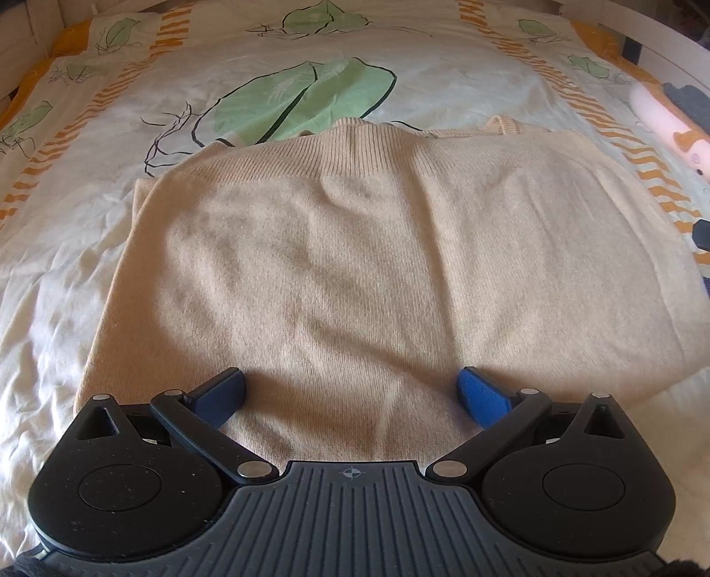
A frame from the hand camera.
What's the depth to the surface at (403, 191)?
About 19.5 cm

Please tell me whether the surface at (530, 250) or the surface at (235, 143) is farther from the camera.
The surface at (235, 143)

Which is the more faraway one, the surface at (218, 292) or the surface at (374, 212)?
The surface at (374, 212)

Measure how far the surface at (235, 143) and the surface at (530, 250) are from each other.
About 24.6 cm

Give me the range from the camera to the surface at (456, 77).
About 33.8 cm

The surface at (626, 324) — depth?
About 13.5 cm

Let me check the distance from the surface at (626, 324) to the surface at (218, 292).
About 22.1 cm

